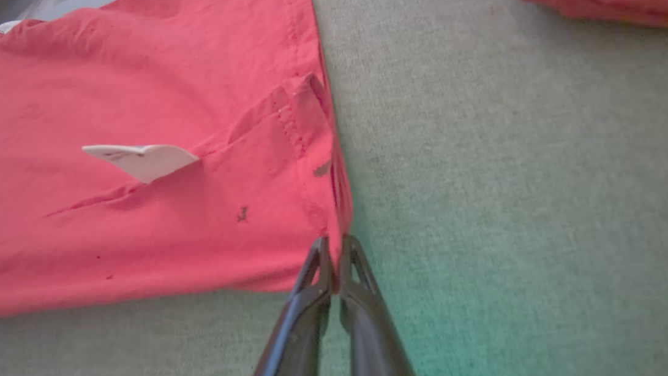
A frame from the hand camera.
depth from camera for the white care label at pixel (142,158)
approx. 13.6 cm
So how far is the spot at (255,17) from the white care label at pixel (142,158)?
approx. 11.6 cm
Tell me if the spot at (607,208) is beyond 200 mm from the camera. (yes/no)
no
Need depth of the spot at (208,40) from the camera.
approx. 19.3 cm
